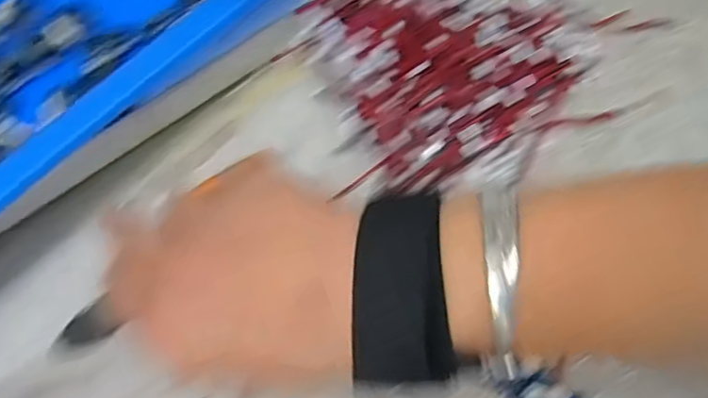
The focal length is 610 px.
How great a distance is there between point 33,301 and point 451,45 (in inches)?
10.12

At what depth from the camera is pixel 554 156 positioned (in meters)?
0.331

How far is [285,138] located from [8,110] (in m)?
0.139

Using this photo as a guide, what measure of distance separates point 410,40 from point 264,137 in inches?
3.91

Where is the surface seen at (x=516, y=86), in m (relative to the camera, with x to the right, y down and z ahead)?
(0.089, -0.062, 0.327)

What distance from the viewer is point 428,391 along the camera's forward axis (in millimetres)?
182

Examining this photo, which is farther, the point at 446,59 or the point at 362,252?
the point at 446,59

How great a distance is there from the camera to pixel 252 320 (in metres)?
0.195

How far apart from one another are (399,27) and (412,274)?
8.03 inches

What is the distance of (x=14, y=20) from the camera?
0.350 metres

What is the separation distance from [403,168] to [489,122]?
0.177 feet

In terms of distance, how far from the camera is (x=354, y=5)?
0.348 m

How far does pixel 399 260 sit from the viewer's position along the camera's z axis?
0.171 m

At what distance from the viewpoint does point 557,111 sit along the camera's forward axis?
0.329m

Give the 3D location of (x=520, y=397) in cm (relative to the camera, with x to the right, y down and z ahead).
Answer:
(7.7, 9.2, 27.6)

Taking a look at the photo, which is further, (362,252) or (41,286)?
(41,286)

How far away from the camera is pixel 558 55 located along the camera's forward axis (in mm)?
341

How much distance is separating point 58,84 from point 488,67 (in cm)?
22.7

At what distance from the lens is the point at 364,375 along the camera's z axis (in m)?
0.170

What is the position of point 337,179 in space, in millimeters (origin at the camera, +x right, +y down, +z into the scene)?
(-8, -11, 334)

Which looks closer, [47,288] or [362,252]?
[362,252]
